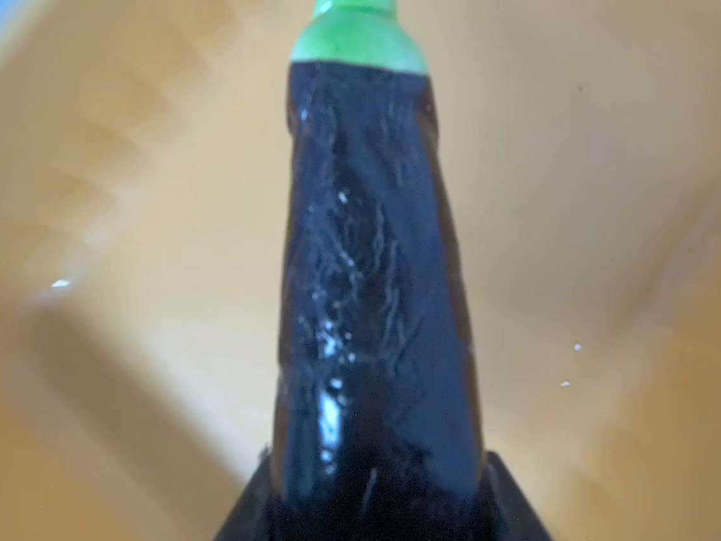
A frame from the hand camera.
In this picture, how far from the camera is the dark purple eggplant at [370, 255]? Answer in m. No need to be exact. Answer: Around 0.07 m.
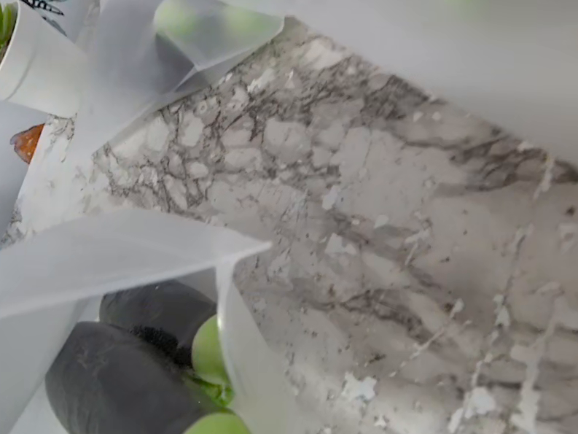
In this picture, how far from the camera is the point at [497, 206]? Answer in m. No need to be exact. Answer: Around 0.20 m.
